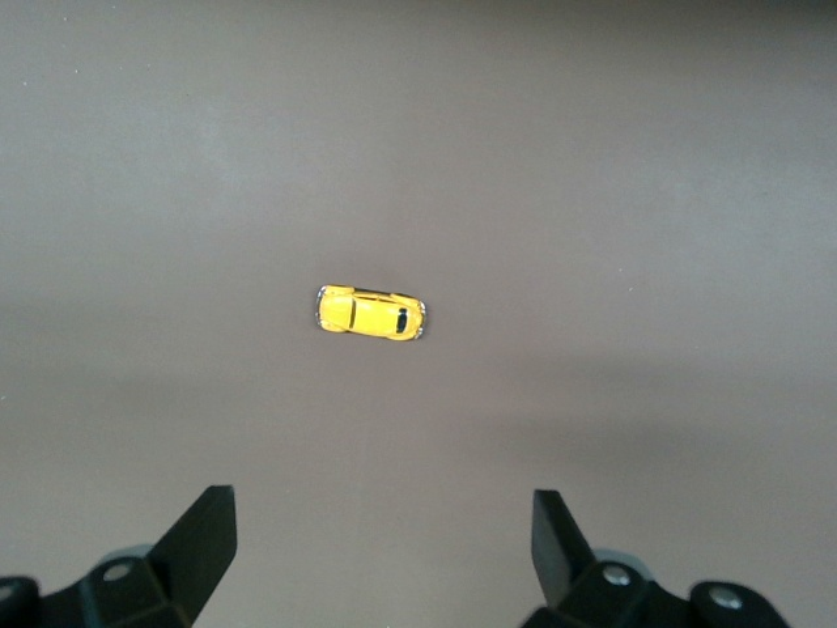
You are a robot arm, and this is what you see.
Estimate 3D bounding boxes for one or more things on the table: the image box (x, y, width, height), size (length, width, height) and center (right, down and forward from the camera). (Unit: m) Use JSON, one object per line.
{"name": "yellow toy car", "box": [316, 285, 110, 56], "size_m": [0.109, 0.046, 0.036], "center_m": [-0.048, -0.002, 0.521]}

